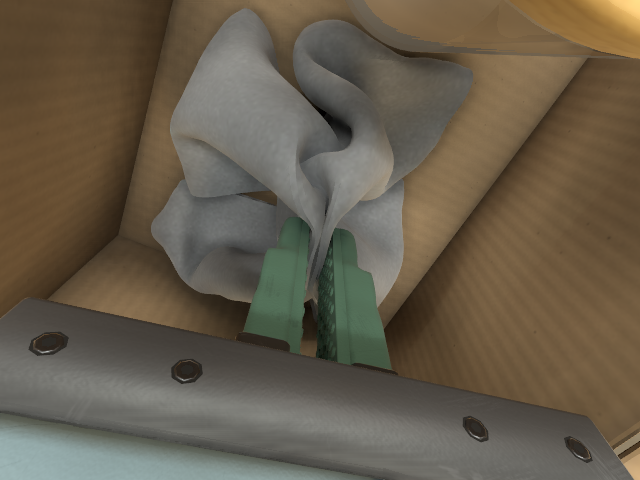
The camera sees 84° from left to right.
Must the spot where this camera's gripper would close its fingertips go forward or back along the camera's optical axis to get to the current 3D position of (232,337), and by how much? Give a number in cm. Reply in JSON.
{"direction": "forward", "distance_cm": 7.6}

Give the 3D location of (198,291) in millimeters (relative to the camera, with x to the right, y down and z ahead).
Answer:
(-78, 33, 225)

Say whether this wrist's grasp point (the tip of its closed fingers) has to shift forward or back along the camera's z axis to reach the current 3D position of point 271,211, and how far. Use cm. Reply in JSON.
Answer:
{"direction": "forward", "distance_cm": 8.9}

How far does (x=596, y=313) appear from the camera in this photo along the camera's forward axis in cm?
14.1

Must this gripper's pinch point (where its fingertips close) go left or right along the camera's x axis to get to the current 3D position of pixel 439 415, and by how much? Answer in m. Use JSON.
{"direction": "right", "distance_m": 0.023}

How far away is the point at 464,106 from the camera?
21.5 cm

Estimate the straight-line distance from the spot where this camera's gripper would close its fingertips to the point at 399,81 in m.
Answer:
0.10

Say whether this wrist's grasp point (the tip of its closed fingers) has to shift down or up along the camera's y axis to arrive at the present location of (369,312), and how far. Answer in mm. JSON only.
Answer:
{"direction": "down", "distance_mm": 20}

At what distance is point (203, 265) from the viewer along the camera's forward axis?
0.21 m

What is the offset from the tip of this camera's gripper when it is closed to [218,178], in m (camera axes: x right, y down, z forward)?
(-0.060, -0.039, 0.064)

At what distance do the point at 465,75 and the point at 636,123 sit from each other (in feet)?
0.26

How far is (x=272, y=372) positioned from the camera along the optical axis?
2.37 inches

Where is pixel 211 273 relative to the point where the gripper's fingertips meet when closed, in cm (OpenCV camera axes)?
(-5.9, 1.8, 4.6)

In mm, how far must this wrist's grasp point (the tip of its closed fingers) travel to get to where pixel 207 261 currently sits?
87

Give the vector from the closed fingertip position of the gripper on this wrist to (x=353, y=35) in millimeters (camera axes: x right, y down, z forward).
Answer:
(19, -104, 25)

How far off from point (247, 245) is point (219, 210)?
3.1cm

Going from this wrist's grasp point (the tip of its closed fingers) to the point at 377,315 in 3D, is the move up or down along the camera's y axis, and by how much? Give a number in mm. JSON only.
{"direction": "down", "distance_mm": 21}

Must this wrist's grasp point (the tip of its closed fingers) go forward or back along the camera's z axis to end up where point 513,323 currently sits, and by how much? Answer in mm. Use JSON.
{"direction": "forward", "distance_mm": 24}

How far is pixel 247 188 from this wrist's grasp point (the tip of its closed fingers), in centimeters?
9.5

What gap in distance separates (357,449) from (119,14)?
18.3 cm
